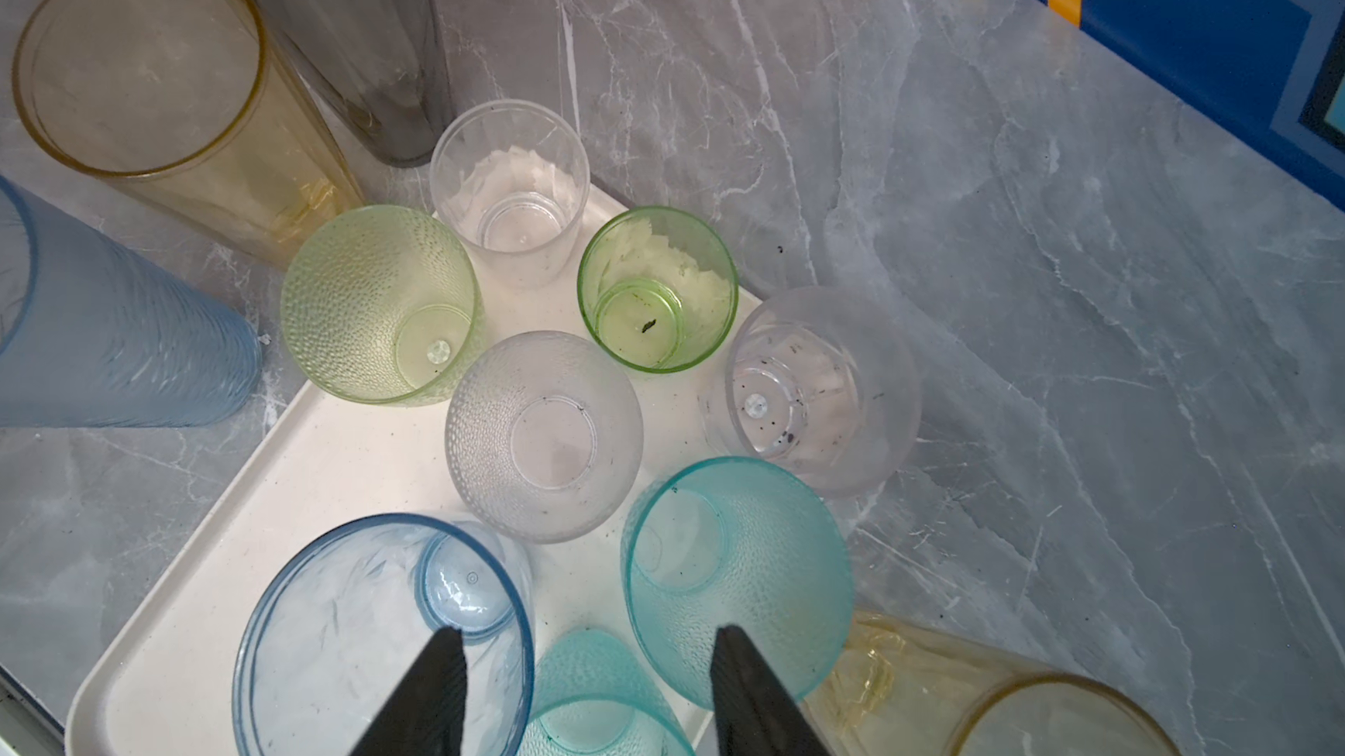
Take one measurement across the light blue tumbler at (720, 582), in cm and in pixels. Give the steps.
True span ~ 7.9 cm
Opposite edges: (624, 592), (850, 570)
Span in the image = sqrt((850 - 624)**2 + (592 - 570)**2) = 227 px
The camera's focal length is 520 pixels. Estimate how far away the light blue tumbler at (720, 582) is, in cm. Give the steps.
Distance = focal length * true span / span in the image = 520 * 7.9 / 227 = 18.1 cm
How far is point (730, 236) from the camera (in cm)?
33.0
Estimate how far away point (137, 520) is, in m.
0.28
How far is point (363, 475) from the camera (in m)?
0.29
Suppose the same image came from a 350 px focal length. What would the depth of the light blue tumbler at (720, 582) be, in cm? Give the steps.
Distance = focal length * true span / span in the image = 350 * 7.9 / 227 = 12.2 cm
